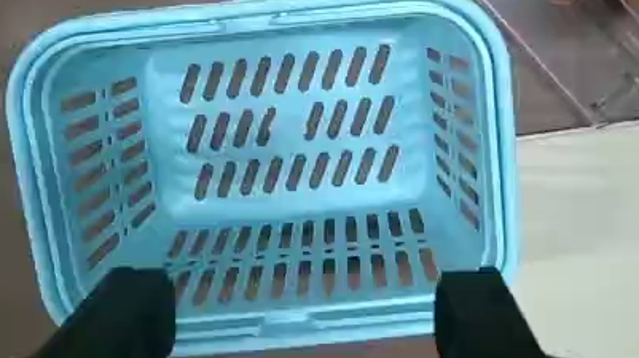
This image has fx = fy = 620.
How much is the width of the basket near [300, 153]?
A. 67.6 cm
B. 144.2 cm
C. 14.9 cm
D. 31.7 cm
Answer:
D. 31.7 cm
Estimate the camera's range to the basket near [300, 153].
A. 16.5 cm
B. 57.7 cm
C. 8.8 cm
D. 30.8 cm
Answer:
B. 57.7 cm
